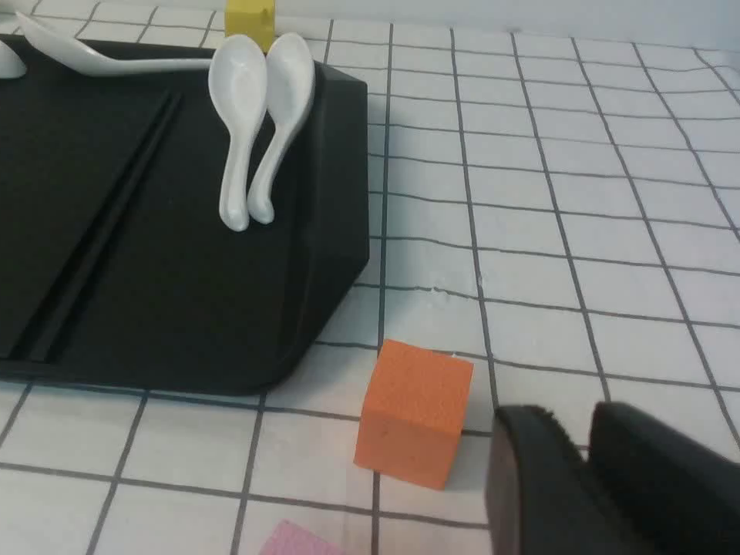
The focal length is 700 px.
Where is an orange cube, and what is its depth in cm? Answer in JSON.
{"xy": [412, 420], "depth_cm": 23.2}
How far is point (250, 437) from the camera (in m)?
0.269
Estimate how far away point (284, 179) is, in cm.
38.9
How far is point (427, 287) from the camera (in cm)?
33.3
